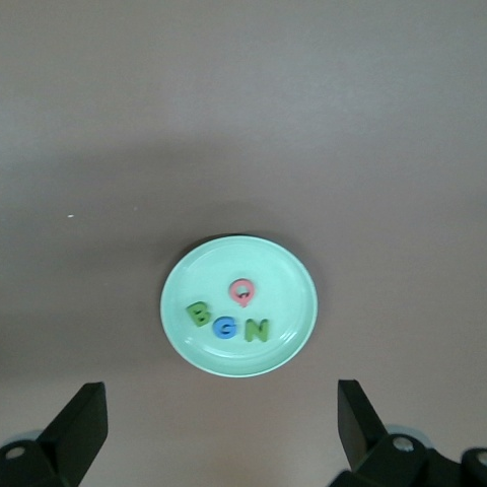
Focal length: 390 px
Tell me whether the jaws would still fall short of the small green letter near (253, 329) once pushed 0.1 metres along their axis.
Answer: yep
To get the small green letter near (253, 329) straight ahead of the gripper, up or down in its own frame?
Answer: down
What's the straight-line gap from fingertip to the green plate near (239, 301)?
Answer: approximately 0.354 metres
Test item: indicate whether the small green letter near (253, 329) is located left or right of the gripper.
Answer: right
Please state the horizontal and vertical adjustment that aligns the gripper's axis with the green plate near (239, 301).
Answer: 0.004 metres to the right, 0.056 metres down
